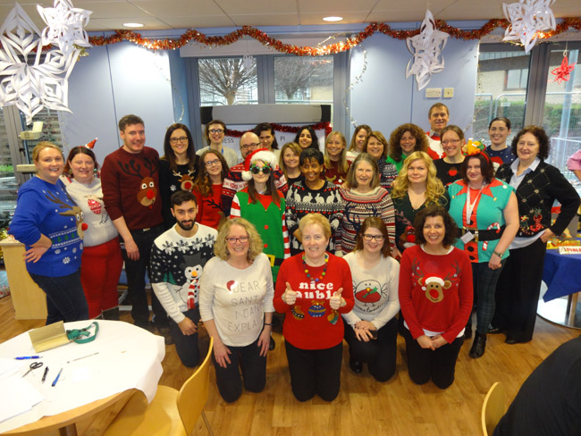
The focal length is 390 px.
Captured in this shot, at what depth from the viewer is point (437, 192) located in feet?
9.27

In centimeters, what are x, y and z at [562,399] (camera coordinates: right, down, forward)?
(75, 50, 108)

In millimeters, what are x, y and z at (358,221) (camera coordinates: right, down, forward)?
(498, 23, 2877)

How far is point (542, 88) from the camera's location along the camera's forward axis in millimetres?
5207

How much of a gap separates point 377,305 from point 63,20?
262 centimetres

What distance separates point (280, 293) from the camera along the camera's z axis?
2.47m

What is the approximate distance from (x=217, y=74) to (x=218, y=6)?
1550mm

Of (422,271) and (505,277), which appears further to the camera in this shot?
(505,277)

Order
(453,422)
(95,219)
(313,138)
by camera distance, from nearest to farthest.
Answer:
(453,422) → (95,219) → (313,138)

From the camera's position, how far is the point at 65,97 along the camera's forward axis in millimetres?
2471

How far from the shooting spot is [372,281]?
2.63 meters

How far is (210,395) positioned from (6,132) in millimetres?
4948

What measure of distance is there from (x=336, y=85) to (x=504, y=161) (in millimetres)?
2556

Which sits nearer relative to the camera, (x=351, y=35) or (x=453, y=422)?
(x=453, y=422)

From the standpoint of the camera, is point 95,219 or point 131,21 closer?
point 95,219

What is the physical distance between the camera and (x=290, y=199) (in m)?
3.00

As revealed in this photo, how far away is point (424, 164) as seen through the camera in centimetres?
281

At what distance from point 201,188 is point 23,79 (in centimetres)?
133

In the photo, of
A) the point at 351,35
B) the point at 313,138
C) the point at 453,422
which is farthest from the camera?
the point at 351,35

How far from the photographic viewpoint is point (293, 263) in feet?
8.13

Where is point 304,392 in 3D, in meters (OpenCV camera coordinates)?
(0.09, 1.12, 2.54)

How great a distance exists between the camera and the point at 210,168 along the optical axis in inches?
124

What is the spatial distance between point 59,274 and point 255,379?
144 cm
